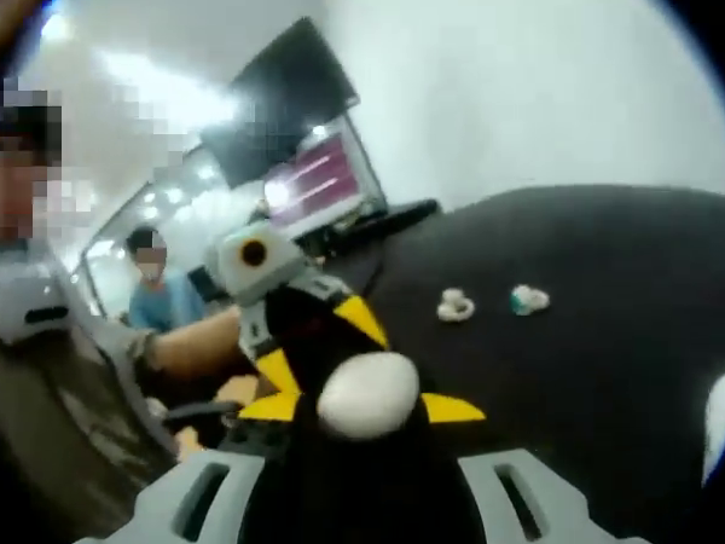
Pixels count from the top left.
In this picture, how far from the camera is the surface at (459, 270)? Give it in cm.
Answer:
27.7 cm.
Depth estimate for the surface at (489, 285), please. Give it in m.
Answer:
0.211 m.
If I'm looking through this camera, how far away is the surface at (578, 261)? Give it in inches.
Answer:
6.7 in.
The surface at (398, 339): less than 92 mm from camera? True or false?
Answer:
False.
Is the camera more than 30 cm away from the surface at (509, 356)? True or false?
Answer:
False.
